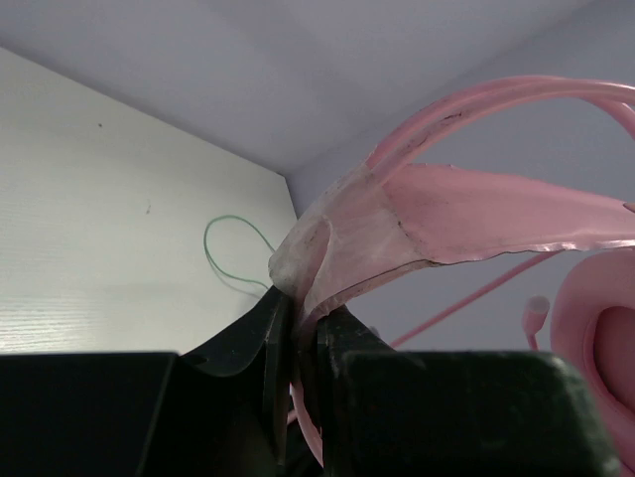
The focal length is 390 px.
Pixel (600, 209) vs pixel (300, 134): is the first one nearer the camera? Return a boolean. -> true
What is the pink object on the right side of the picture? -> It looks like a pair of pink over-ear headphones, with the band and a round padded cup showing.
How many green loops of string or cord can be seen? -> There is one thin green loop.
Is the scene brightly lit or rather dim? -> It is rather dim, with soft, muted light and the black parts at the bottom mostly in shadow.
